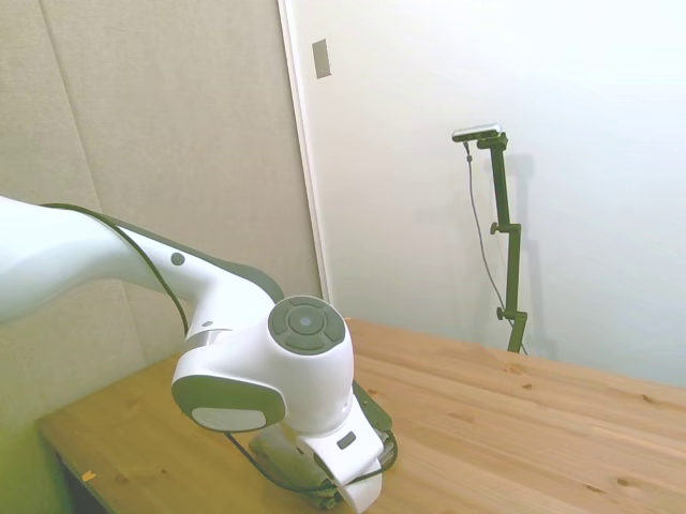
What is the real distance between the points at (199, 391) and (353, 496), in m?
0.205
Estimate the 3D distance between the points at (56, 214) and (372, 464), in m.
0.397
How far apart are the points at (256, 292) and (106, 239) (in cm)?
15.5
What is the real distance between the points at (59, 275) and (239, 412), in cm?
19.3
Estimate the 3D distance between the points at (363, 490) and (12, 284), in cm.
38.3
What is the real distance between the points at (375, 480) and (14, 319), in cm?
37.9
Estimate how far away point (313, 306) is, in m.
0.398
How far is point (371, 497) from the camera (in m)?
0.472
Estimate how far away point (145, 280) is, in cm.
44.2
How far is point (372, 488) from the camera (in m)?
0.465
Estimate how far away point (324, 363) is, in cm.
37.4
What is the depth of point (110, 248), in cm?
39.2
